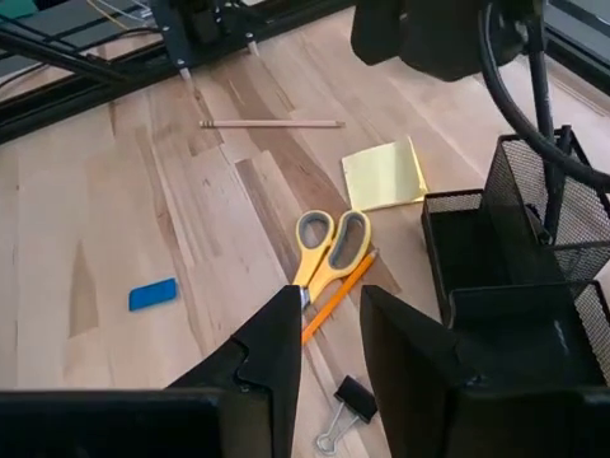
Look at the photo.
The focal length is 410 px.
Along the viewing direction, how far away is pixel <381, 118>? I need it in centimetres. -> I'd estimate 49 centimetres.
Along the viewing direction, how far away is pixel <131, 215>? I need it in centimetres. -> I'd estimate 46 centimetres.
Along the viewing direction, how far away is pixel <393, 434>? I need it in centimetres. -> I'd estimate 8 centimetres.
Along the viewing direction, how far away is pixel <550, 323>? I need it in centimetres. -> I'd estimate 33 centimetres.
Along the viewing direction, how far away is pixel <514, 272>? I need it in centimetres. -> I'd estimate 32 centimetres.
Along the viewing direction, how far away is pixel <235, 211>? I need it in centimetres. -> I'd estimate 44 centimetres.
